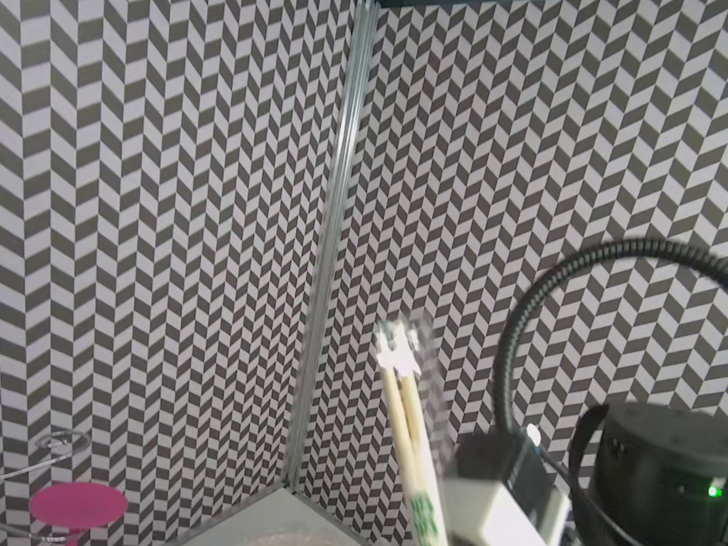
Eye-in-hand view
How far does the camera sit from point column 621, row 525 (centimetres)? about 18.8cm
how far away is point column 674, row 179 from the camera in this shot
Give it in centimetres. about 54.8cm
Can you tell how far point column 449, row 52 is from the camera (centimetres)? about 69.5cm
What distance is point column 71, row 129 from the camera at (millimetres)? about 454mm
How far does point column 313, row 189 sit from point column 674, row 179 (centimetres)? about 52.8cm
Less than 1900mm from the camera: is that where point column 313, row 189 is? yes
